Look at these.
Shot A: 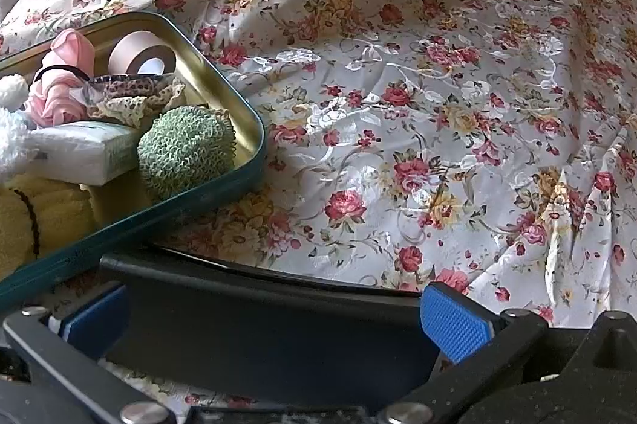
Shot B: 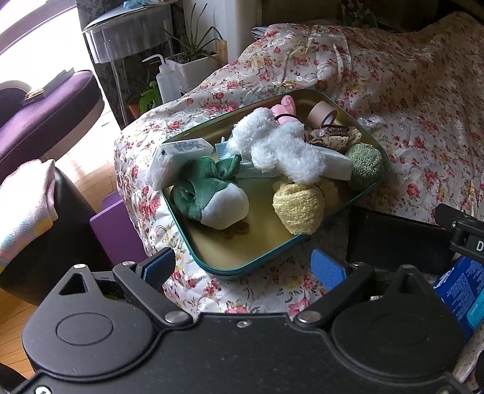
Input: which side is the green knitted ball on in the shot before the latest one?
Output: left
